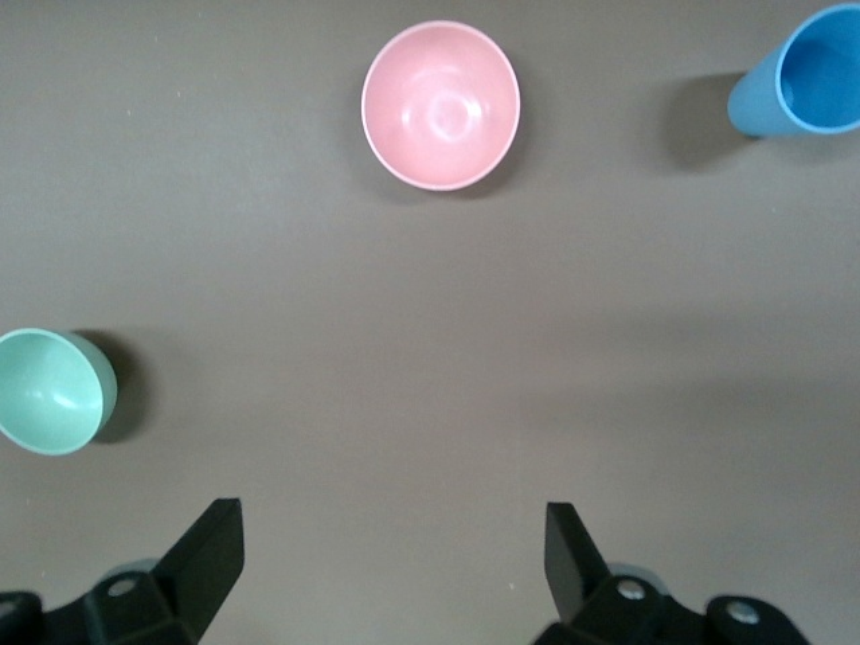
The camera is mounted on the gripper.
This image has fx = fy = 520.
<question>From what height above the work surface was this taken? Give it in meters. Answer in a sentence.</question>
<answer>The camera is at 0.522 meters.</answer>
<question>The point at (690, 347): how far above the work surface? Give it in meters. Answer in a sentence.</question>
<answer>Its height is 0.000 meters.</answer>
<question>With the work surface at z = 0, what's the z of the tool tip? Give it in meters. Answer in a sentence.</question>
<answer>The drop is 0.375 meters.</answer>
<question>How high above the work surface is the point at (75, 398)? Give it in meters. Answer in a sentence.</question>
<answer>It's 0.021 meters up.</answer>
